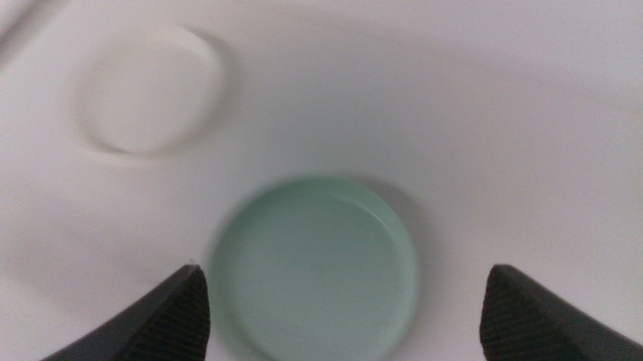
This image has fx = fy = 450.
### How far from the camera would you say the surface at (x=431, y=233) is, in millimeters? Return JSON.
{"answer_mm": 394}

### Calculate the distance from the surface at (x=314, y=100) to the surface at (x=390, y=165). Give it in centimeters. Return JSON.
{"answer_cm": 11.4}

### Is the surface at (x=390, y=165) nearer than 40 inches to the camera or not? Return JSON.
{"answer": true}

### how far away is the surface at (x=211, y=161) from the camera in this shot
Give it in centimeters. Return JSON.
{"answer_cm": 46.3}

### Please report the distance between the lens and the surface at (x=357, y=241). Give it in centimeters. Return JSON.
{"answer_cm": 39.7}

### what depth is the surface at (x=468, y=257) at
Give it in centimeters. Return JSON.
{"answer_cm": 38.0}

